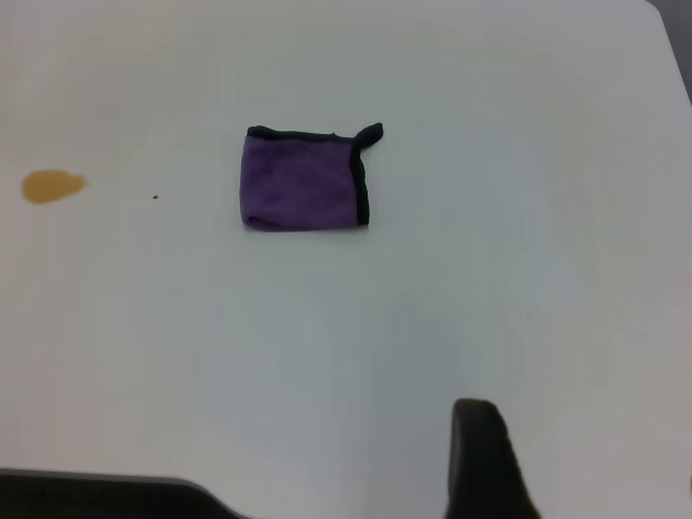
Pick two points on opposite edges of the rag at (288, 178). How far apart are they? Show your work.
Real span ≈ 11.1 cm
Endpoints: (240, 179), (364, 177)
Span in pixels = √((364 − 240)² + (179 − 177)²) = 124 px
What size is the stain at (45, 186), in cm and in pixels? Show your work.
Real span ≈ 5.8 cm
Endpoints: (20, 188), (87, 184)
Span in pixels = √((87 − 20)² + (188 − 184)²) = 67 px
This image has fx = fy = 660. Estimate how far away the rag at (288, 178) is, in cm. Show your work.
Depth = focal length × real span / span in pixels = 660 × 11.1 / 124 = 59.1 cm
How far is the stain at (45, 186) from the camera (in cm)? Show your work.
Depth = focal length × real span / span in pixels = 660 × 5.8 / 67 = 57.1 cm
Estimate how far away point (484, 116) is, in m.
0.657
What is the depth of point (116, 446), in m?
0.470
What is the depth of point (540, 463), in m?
0.472
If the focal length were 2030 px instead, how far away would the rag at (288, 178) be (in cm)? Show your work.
Depth = focal length × real span / span in pixels = 2030 × 11.1 / 124 = 181.7 cm
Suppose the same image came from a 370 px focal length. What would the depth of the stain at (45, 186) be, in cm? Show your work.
Depth = focal length × real span / span in pixels = 370 × 5.8 / 67 = 32.0 cm
